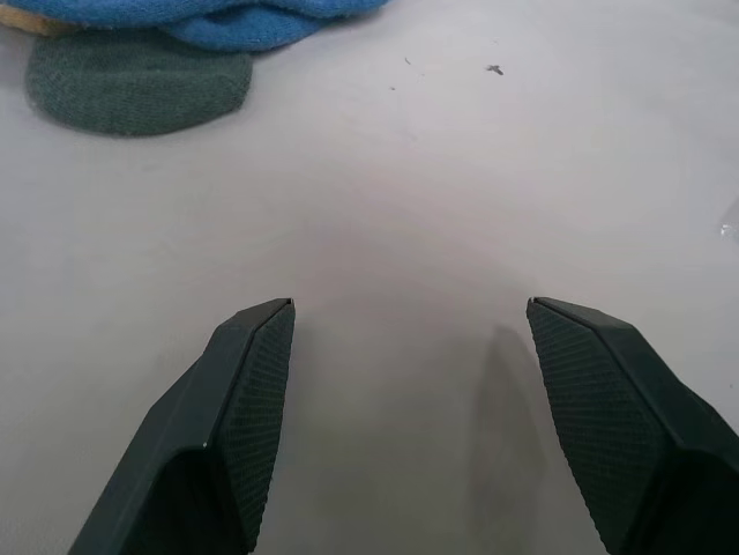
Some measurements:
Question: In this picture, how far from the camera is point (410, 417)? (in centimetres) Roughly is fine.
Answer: 9 centimetres

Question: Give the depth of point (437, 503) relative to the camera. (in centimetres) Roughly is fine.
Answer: 8 centimetres

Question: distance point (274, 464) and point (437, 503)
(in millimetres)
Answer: 30 millimetres

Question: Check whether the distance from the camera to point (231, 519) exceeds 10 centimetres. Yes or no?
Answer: no

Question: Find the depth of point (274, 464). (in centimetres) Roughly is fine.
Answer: 8 centimetres

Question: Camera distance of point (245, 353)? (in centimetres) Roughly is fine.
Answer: 7 centimetres

